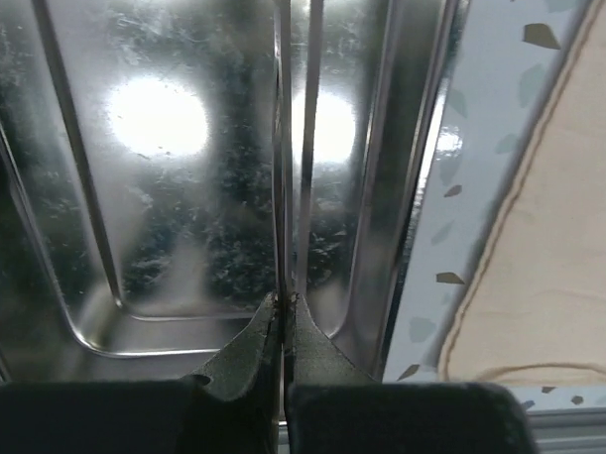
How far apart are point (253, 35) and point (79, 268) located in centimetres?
12.9

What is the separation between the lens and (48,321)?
0.18m

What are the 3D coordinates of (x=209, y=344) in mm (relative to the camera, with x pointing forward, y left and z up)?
(210, 51, -64)

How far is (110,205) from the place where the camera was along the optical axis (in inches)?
6.47

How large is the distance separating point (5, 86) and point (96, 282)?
0.09 meters

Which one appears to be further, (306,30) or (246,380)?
(306,30)

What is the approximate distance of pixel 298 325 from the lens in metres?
0.11

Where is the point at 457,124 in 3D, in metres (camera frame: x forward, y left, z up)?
(0.164, -0.066, 0.044)

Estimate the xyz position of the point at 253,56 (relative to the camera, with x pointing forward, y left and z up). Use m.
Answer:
(0.141, 0.018, 0.061)

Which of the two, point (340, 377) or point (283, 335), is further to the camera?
point (283, 335)

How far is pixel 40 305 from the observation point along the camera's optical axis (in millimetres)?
175

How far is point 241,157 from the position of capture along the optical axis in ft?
0.52

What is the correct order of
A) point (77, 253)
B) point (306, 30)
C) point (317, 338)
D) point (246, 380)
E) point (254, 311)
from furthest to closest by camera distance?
1. point (254, 311)
2. point (77, 253)
3. point (306, 30)
4. point (317, 338)
5. point (246, 380)

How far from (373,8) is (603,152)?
0.12m

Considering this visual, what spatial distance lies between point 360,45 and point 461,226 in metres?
0.10

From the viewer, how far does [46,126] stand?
14.6cm

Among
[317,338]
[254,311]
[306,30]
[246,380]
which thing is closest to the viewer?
[246,380]

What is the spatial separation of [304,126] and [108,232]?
3.84 inches

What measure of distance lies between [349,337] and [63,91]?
17.0 centimetres

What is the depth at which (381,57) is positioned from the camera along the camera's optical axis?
0.15m

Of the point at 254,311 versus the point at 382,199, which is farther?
the point at 254,311

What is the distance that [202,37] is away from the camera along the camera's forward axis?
0.14 meters

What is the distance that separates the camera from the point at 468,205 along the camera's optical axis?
0.18 m
